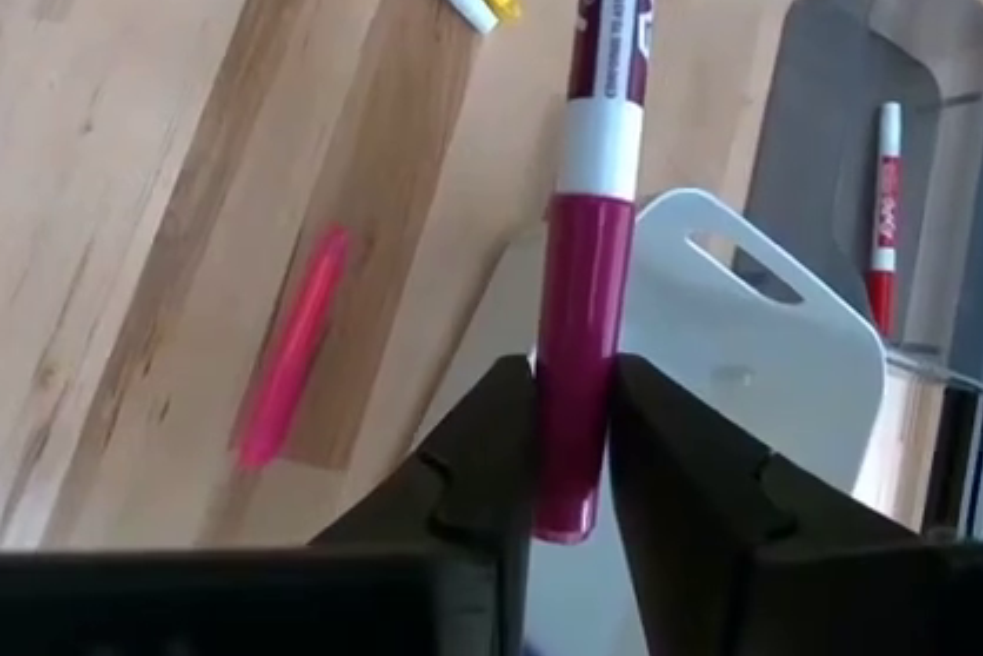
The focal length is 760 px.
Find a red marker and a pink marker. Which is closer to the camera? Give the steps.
Red marker: pixel (304, 325), depth ≈ 26.8 cm
Pink marker: pixel (591, 215), depth ≈ 9.8 cm
Depths: 9.8 < 26.8
Closer to the camera: pink marker
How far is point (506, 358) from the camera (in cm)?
10.4
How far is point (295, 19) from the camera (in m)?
0.276
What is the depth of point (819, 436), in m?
0.283
